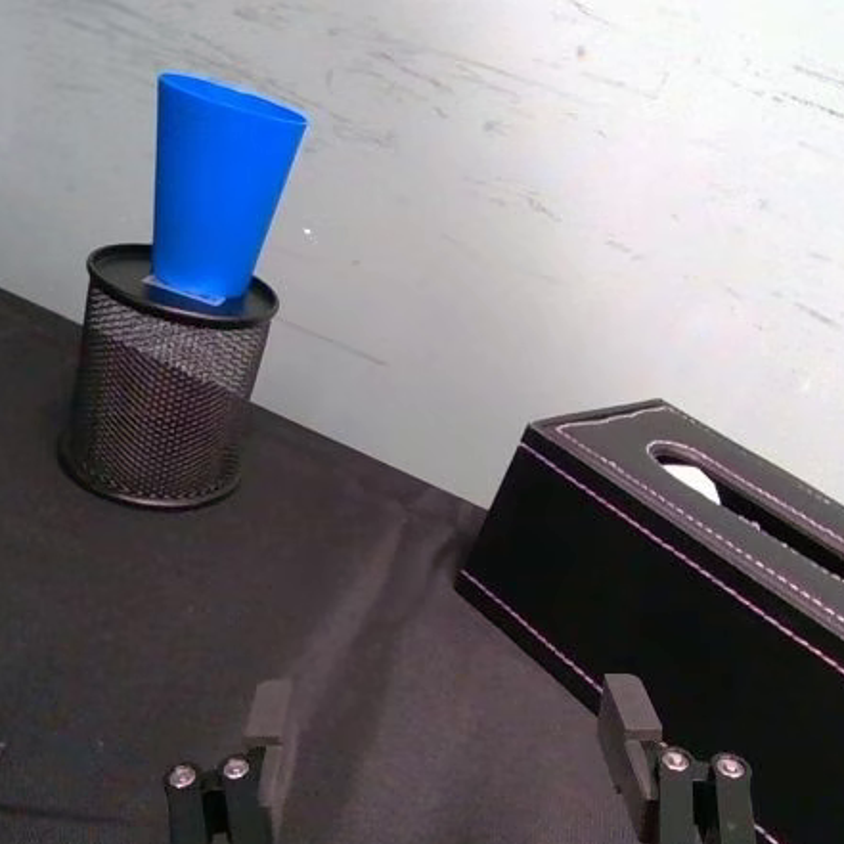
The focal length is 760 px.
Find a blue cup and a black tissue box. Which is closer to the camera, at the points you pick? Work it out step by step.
Blue cup: at (226, 142), depth ≈ 29.6 cm
Black tissue box: at (797, 642), depth ≈ 25.9 cm
Compare the depths: 25.9 < 29.6
Closer: black tissue box
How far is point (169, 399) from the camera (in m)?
0.321
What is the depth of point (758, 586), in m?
0.266
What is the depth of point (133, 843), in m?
0.214
